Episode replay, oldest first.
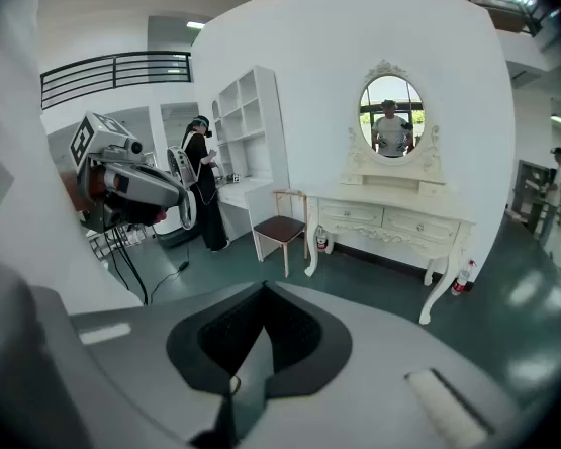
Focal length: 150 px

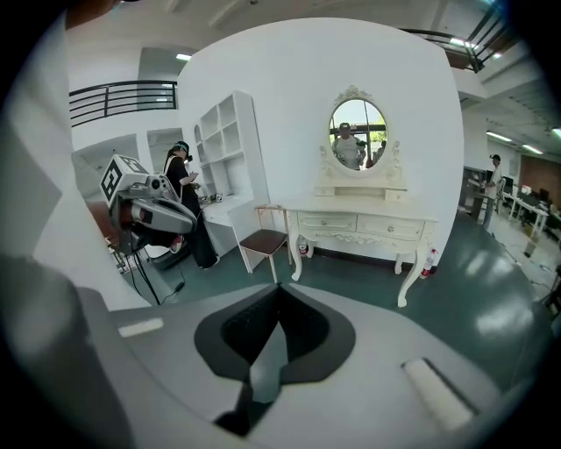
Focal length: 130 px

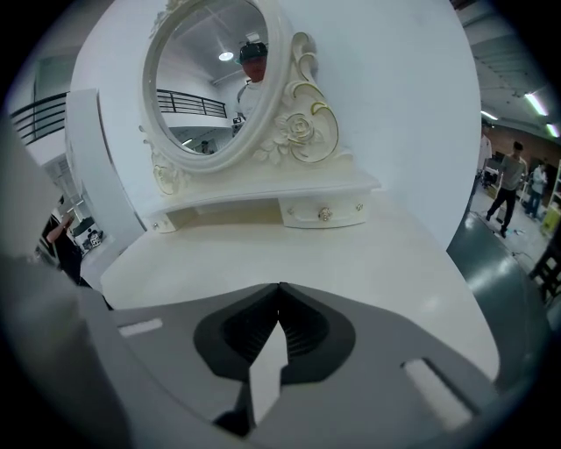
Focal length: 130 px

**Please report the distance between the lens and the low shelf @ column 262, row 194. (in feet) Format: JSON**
{"estimate_ft": 0.8}

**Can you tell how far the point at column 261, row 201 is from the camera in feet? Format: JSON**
{"estimate_ft": 1.2}

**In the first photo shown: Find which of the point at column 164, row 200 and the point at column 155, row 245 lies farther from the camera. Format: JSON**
{"estimate": "point at column 155, row 245"}

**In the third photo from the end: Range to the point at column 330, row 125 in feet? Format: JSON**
{"estimate_ft": 3.7}

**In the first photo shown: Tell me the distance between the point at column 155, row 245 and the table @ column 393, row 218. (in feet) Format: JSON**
{"estimate_ft": 10.0}

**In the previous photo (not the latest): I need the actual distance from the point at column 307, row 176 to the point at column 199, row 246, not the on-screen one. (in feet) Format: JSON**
{"estimate_ft": 4.9}

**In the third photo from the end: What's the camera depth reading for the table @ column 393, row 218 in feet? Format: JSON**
{"estimate_ft": 2.5}

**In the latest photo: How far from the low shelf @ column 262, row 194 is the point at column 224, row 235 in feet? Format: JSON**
{"estimate_ft": 0.5}

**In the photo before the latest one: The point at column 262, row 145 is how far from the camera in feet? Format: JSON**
{"estimate_ft": 4.5}

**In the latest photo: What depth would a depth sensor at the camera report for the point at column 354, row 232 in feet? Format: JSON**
{"estimate_ft": 0.8}

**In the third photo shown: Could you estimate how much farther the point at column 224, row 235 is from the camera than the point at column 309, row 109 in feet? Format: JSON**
{"estimate_ft": 0.3}

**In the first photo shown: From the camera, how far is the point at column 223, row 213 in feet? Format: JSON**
{"estimate_ft": 6.0}

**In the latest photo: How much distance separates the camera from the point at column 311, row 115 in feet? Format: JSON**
{"estimate_ft": 0.8}

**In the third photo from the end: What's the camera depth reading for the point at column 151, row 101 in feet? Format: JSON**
{"estimate_ft": 5.4}

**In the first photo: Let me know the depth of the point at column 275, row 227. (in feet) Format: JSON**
{"estimate_ft": 4.5}

